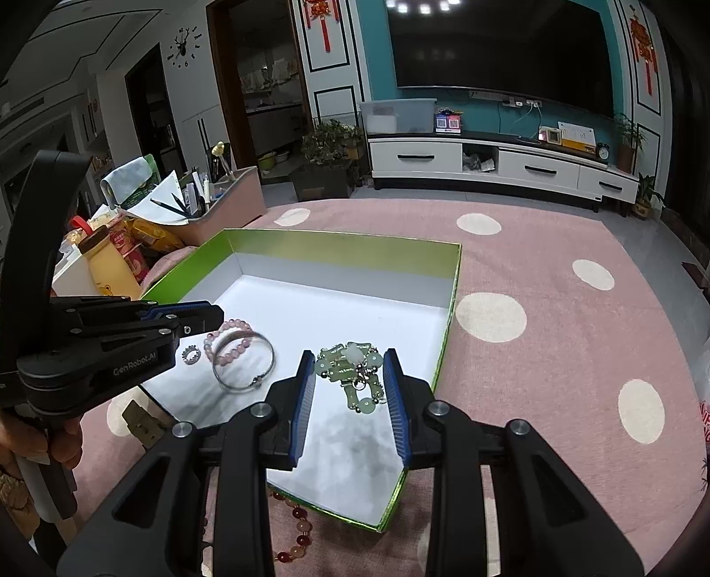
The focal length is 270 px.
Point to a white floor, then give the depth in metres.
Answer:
(334, 317), 0.268 metres

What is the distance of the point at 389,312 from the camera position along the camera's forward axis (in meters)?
0.260

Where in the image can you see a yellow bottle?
(108,261)

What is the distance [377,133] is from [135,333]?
1.800 metres

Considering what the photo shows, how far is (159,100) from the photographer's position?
251.9 centimetres

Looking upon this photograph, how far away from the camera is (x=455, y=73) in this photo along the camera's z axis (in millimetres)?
1305

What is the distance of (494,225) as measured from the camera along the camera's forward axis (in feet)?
1.220

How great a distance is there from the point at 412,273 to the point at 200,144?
9.902 feet

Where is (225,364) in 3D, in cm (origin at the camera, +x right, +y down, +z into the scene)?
(-11.9, 7.3, 23.3)

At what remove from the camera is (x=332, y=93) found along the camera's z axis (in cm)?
167.4

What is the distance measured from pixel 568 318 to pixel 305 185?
1762 millimetres

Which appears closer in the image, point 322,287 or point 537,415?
point 537,415

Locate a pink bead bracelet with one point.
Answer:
[237,344]

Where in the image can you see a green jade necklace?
(355,373)

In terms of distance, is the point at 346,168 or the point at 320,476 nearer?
the point at 320,476

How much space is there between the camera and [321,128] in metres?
1.718

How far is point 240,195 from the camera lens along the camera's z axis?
1.537 ft

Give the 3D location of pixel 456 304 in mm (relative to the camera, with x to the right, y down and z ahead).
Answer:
(105, 17, 258)

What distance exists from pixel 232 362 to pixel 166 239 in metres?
0.332

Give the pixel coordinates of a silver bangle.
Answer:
[243,365]

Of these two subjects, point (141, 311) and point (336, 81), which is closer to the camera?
point (141, 311)

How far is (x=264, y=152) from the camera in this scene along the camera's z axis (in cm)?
284.5

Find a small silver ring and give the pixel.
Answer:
[192,354]
